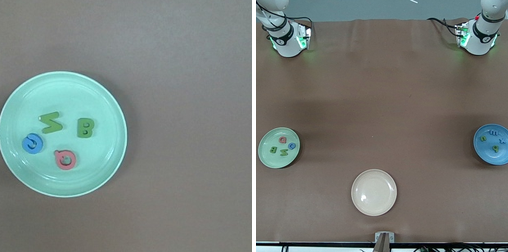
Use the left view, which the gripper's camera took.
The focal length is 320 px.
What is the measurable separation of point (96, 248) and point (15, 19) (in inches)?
15.68

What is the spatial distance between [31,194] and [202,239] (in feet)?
1.011

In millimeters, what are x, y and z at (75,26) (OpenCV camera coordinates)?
(-75, -147, 477)

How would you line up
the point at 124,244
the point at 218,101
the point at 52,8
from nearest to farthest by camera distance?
the point at 52,8, the point at 218,101, the point at 124,244

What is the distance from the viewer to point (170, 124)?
51.2 cm

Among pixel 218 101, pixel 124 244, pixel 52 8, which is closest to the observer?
pixel 52 8

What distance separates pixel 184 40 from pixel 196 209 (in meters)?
0.277

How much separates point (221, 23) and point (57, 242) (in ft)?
1.462

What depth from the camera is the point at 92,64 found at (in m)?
0.488

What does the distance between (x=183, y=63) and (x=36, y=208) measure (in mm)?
338

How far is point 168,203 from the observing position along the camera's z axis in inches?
21.13

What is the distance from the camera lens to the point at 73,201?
1.727ft

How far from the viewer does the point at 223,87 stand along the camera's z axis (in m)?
0.506

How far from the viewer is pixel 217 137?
520mm

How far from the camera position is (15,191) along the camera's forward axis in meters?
0.517

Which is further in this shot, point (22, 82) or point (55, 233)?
point (55, 233)

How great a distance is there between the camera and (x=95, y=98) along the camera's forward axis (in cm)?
49.3

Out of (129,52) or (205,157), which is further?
(205,157)

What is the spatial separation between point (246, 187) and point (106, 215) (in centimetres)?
24.1

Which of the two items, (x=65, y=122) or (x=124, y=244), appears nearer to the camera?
(x=65, y=122)

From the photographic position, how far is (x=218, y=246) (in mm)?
558

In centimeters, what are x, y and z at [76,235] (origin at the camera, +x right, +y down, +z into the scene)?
(-8.7, 19.3, 53.9)

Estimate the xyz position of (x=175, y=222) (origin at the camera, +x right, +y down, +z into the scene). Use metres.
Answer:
(0.086, 0.167, 0.544)
